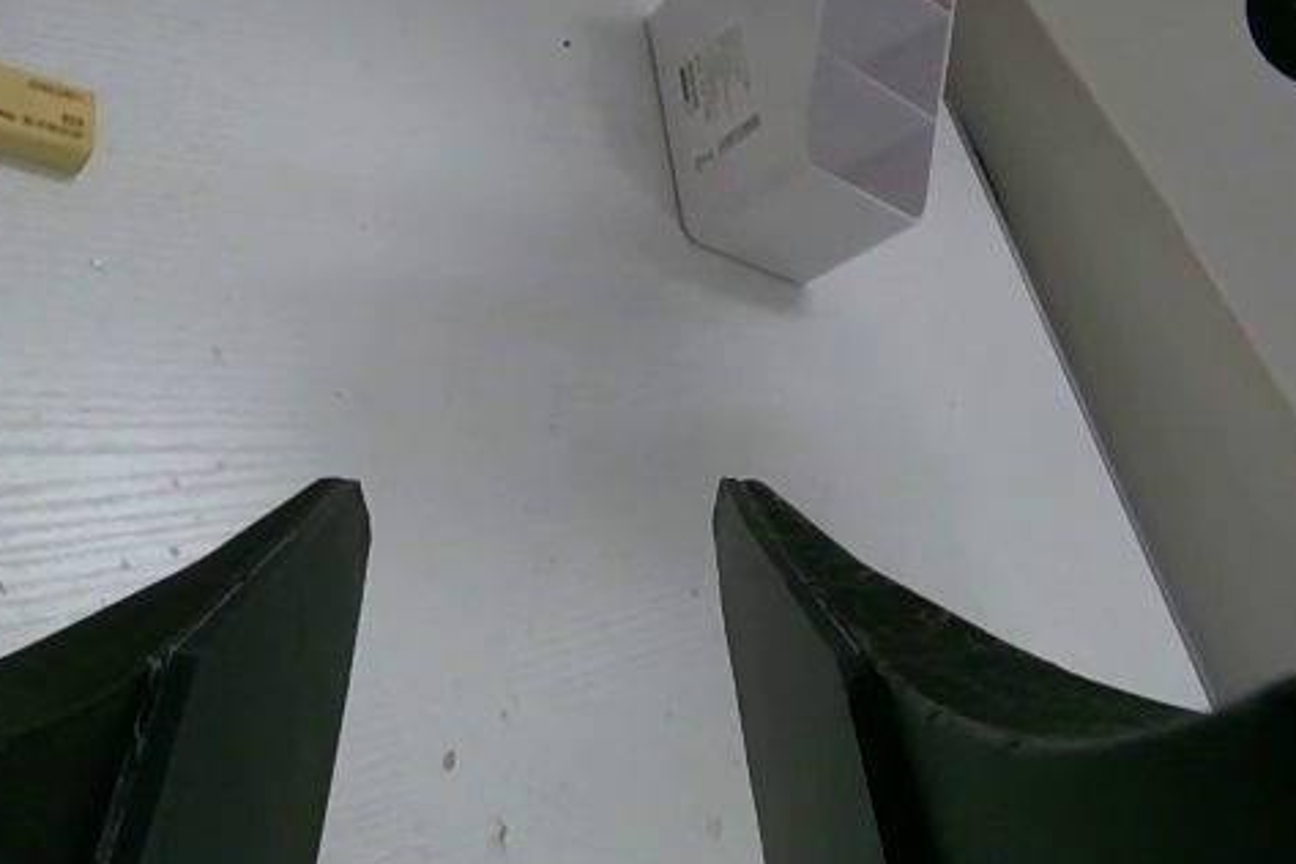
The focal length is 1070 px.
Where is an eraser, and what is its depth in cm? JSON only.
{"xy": [34, 118], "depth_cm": 29.1}
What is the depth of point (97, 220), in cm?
30.5
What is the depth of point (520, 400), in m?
0.387
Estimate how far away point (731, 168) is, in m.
0.481
